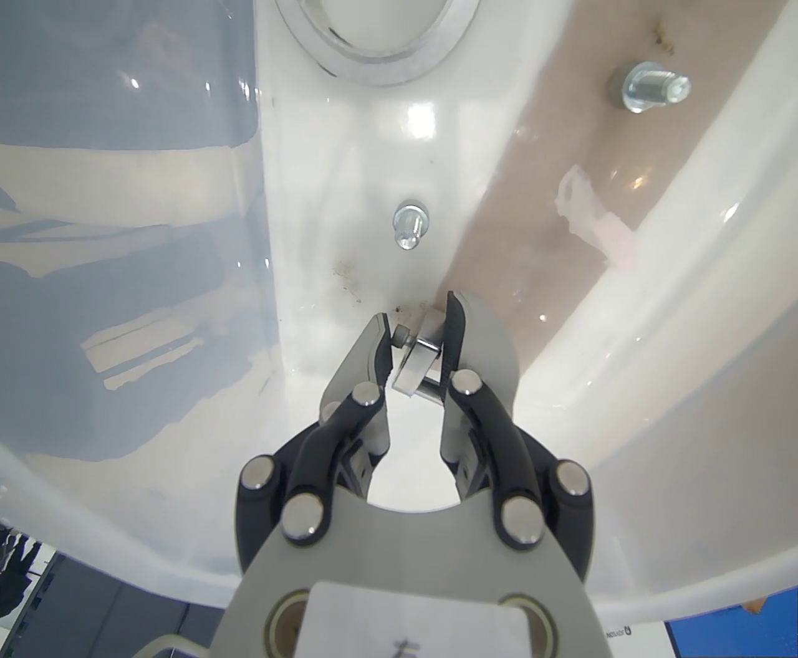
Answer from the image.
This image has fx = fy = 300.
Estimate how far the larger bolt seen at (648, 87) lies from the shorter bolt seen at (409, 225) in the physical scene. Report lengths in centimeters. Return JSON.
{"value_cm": 7.8}

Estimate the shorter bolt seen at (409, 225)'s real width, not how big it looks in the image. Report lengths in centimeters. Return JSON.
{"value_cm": 1.3}

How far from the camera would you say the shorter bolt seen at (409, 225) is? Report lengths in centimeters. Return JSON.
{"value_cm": 11.0}

